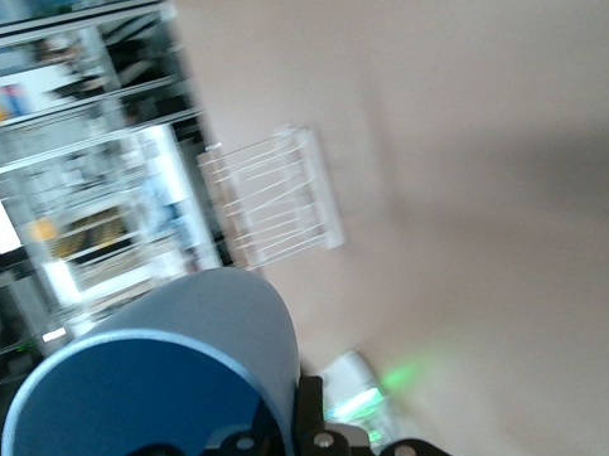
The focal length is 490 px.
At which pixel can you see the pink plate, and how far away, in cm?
pink plate not visible
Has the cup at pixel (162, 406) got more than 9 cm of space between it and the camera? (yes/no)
yes
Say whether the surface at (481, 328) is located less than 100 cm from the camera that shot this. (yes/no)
yes
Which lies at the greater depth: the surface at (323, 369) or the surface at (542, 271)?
surface at (323, 369)
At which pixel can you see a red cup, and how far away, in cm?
can't see any red cup
